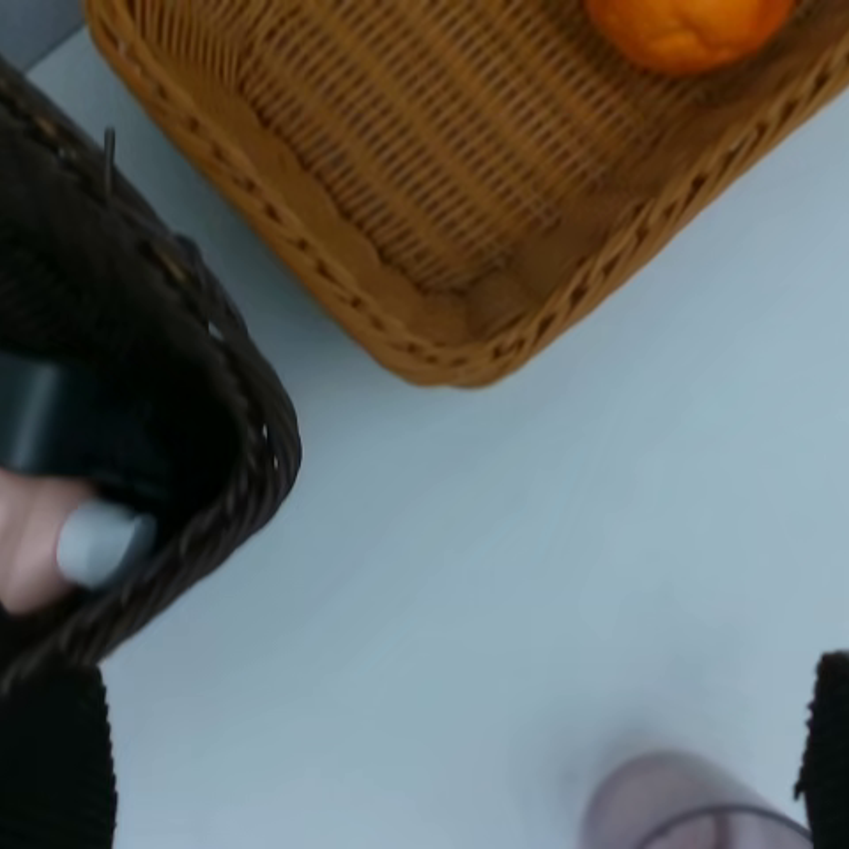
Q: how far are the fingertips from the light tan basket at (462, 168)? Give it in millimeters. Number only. 299
